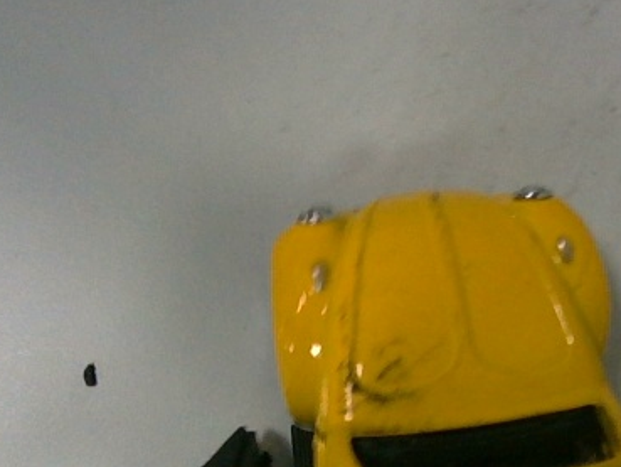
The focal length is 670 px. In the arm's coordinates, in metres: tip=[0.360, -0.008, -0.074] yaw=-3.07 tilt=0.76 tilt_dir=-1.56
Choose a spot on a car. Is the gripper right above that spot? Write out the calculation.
Car: pixel (463, 434)
Where the gripper would land: (406, 438)
Offset right in the picture ~ 0.003 m
Offset up in the picture ~ 0.000 m
Picture right, in the arm's axes = (cos(yaw), sin(yaw)) = (cos(-3.07), sin(-3.07)) = (-0.997, -0.072)
Picture up, in the arm's axes = (-sin(yaw), cos(yaw)) = (0.072, -0.997)
Move = offset right * picture right + offset up * picture up = 0.003 * (-0.997, -0.072) + 0.000 * (0.072, -0.997) = (-0.003, 0.000) m
New position = tip + move = (0.360, -0.008) + (-0.003, 0.000) = (0.357, -0.008) m
Length of the move = sqrt((-0.003)**2 + 0.000**2) = 0.003 m
Lined up (within 0.02 m)? 0.003 < 0.02, so yes
